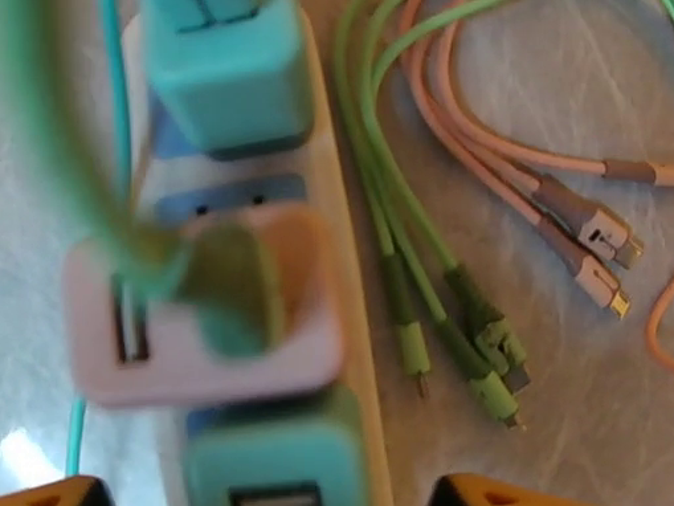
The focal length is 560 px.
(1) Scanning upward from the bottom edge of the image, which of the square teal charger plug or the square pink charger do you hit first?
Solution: the square teal charger plug
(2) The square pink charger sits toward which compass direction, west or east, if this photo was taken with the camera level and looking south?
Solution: east
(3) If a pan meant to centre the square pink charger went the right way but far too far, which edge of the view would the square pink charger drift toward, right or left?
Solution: right
